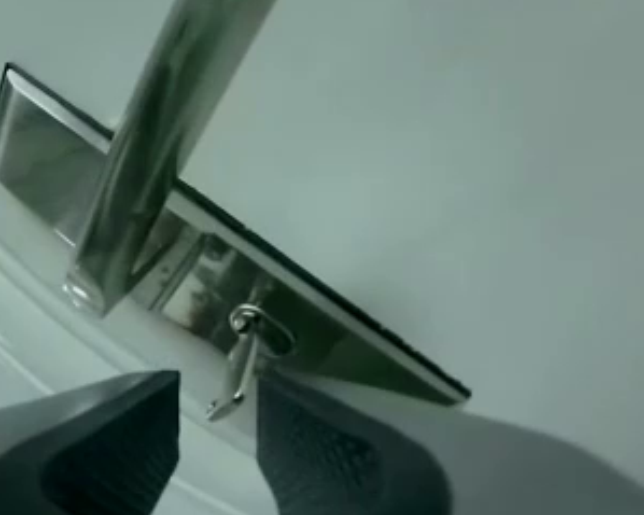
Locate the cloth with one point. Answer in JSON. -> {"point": null}
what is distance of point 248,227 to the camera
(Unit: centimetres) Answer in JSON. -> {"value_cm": 15.2}
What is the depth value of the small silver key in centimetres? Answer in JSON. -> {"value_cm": 16.8}
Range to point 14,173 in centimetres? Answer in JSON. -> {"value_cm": 12.8}
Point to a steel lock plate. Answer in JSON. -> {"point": [354, 317]}
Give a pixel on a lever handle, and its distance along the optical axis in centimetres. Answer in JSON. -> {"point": [164, 115], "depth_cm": 7.2}
